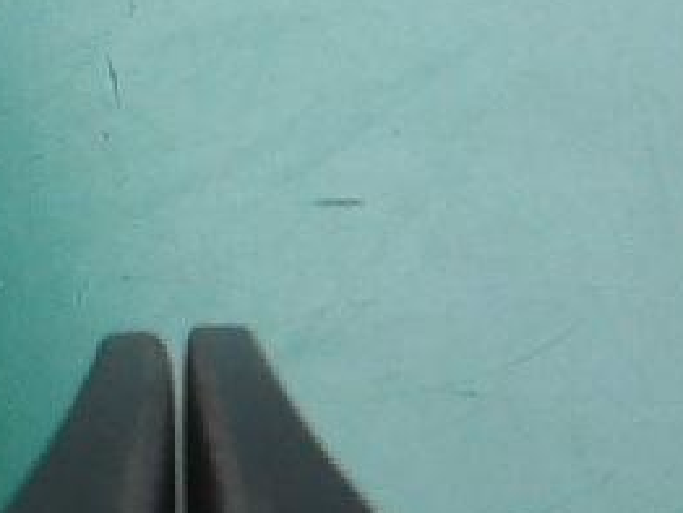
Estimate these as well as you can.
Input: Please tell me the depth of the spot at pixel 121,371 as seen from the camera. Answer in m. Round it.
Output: 0.11 metres.
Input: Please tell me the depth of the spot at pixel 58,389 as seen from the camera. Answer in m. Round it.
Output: 0.23 metres.
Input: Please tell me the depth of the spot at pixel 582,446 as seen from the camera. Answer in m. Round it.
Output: 0.24 metres.
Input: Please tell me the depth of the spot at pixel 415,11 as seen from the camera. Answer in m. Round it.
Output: 0.26 metres.
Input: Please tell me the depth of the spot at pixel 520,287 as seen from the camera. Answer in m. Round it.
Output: 0.24 metres.
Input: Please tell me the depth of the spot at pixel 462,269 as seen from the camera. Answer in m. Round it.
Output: 0.24 metres.
